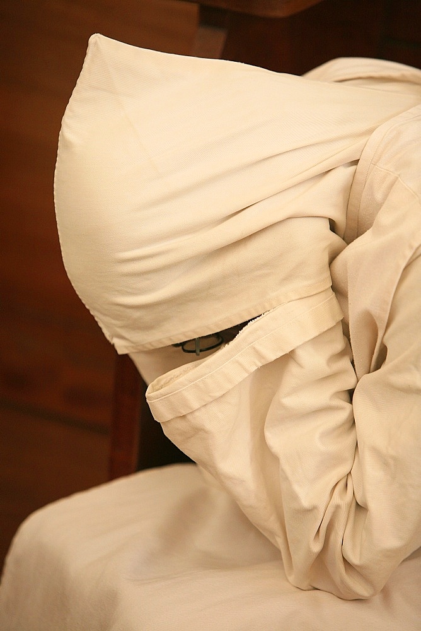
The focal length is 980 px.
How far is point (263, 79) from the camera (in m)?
0.94
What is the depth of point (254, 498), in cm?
95.3
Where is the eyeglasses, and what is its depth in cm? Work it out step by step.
Position in the image: (201, 344)
Endpoints: (173, 346), (223, 339)
Apparent size = sqrt((223 - 173)^2 + (346 - 339)^2) = 50 px
Actual size ≈ 5.2 cm
Distance = focal length * actual size / apparent size = 980 * 5.2 / 50 = 101.9 cm
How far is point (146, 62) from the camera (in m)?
0.92
